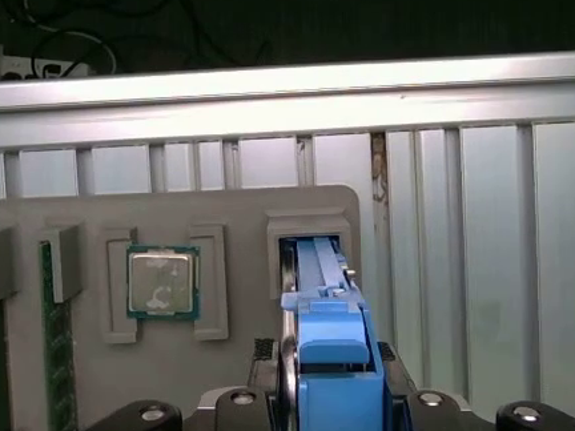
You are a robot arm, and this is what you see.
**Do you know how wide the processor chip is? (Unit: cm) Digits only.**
3.7

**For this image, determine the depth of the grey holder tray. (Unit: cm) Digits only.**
27.8

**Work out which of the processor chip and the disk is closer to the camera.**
disk

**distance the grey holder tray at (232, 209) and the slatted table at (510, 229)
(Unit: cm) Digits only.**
15.2

